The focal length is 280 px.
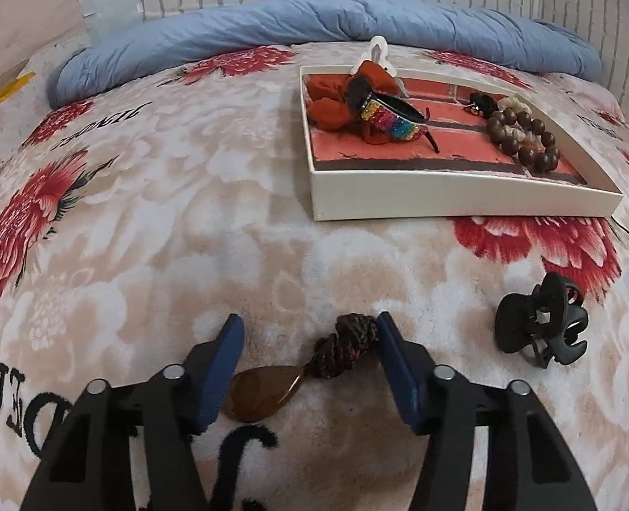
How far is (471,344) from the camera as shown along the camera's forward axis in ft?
0.377

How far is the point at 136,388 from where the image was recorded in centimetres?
6.5

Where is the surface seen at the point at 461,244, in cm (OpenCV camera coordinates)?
(9.0, -0.6, 15.2)

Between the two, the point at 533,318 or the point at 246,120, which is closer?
the point at 533,318

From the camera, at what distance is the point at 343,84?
221mm

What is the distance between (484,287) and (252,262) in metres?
0.130

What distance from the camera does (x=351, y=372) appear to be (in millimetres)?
111

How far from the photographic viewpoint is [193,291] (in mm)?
135

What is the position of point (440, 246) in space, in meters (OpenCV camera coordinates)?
(0.074, -0.005, 0.151)

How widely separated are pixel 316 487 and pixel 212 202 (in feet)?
0.569

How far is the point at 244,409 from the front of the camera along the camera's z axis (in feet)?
0.323

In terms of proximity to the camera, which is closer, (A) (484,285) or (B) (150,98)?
(A) (484,285)

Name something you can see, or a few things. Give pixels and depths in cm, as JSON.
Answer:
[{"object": "pendant", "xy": [261, 394], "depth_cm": 10.3}]

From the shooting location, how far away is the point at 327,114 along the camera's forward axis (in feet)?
0.698

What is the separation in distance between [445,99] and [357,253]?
0.977 ft

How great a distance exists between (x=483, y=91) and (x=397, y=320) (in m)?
0.374

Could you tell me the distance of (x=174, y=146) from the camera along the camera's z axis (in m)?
0.233
